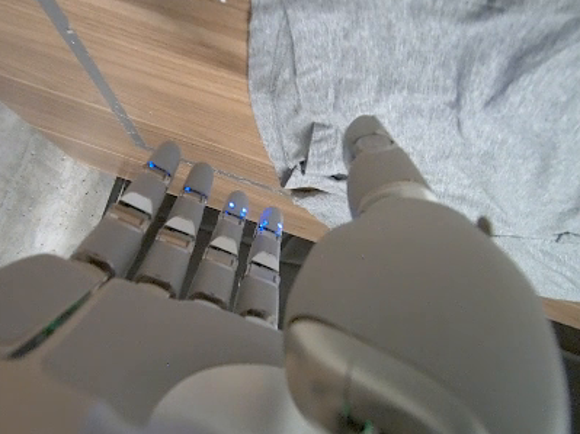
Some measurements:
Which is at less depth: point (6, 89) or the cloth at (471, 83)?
the cloth at (471, 83)

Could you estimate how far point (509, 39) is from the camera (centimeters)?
16.9 cm

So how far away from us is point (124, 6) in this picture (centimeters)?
19.8 cm

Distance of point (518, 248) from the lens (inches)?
16.3 in

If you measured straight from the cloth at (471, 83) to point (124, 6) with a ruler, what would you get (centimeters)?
21.5 cm

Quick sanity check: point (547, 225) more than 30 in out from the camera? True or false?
false

